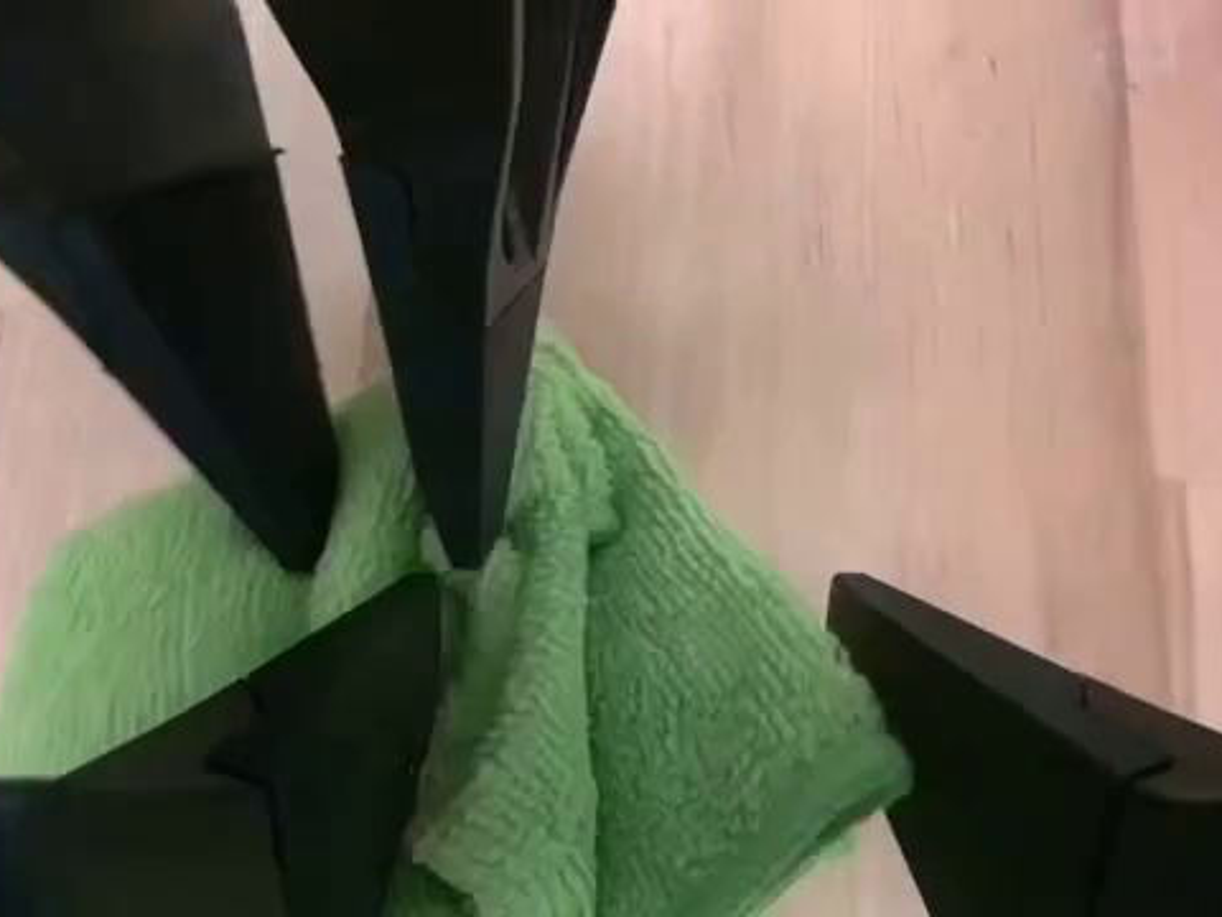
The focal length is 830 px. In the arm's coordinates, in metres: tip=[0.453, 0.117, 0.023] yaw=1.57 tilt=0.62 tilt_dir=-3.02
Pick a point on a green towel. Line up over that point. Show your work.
Green towel: pixel (663, 752)
Going straight down, the gripper lands at: (654, 603)
Error right in the image ≈ 0.001 m
Error up in the image ≈ -0.018 m
Image right, in the arm's axes = (cos(yaw), sin(yaw)) = (cos(1.57), sin(1.57)) = (0.001, 1.000)
Image up, in the arm's axes = (-sin(yaw), cos(yaw)) = (-1.000, 0.001)
Move = error right × image right + error up × image up = 0.001 × (0.001, 1.000) + (-0.018) × (-1.000, 0.001) = (0.018, 0.001) m
Goal = tip + move = (0.453, 0.117) + (0.018, 0.001) = (0.471, 0.118) m
Distance to move = √(0.018² + 0.001²) = 0.018 m
Already lined up (within 0.02 m)? 0.018 < 0.02, so yes
